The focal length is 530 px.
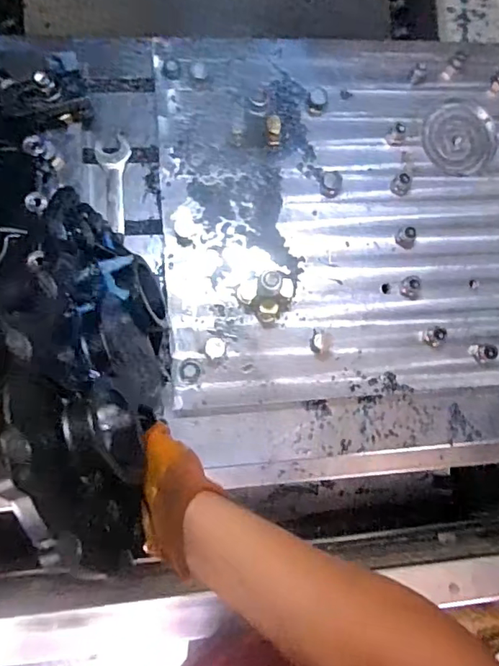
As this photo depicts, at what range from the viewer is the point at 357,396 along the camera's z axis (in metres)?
0.709

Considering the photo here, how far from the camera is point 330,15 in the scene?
1334mm

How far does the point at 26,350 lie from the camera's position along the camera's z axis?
0.378m

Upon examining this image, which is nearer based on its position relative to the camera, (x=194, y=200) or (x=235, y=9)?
(x=194, y=200)

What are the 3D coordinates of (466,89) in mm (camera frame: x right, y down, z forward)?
(312, -349, 748)

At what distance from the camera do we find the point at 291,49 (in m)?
0.751

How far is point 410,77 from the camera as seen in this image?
74.1 cm

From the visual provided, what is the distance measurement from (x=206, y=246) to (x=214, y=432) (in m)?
0.247

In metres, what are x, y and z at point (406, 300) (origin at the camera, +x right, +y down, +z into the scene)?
(0.218, -0.044, 0.719)

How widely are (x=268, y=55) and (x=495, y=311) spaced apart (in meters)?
0.474

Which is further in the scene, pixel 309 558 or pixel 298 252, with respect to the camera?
pixel 298 252

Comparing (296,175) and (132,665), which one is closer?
(296,175)

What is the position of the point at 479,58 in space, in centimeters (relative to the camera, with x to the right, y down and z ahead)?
(33.3, -39.4, 74.9)

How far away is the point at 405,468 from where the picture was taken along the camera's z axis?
821 millimetres

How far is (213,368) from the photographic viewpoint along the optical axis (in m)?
0.695

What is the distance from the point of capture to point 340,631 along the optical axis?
1.264 feet

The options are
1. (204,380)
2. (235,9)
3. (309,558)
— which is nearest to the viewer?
(309,558)

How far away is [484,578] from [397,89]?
0.731m

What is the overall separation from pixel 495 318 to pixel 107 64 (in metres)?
0.631

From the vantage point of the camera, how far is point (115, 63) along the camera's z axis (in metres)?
0.747

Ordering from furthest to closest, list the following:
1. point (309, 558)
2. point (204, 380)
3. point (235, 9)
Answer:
point (235, 9)
point (204, 380)
point (309, 558)

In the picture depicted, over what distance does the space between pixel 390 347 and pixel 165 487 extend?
39.0 cm

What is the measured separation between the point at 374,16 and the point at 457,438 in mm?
1102
